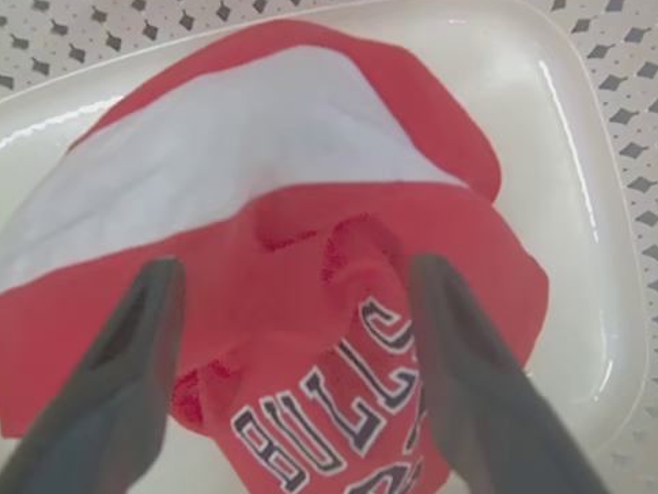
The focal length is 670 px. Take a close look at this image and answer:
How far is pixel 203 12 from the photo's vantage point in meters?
0.207

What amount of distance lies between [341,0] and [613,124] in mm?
117

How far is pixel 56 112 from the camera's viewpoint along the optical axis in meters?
0.229

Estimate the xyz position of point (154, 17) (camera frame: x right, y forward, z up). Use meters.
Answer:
(-0.054, 0.204, 0.071)

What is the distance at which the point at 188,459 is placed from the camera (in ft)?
0.851

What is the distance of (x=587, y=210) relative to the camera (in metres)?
0.267

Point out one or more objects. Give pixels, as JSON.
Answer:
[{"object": "jersey", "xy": [291, 308]}]

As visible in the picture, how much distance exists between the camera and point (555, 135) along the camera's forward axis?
0.265 metres

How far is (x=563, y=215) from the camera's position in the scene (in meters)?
0.266

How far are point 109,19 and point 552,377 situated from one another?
0.205 m

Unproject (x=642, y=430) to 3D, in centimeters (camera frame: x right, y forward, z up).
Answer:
(12.2, 26.4, -7.2)

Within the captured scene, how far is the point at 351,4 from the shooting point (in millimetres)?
223

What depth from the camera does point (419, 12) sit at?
0.775 feet
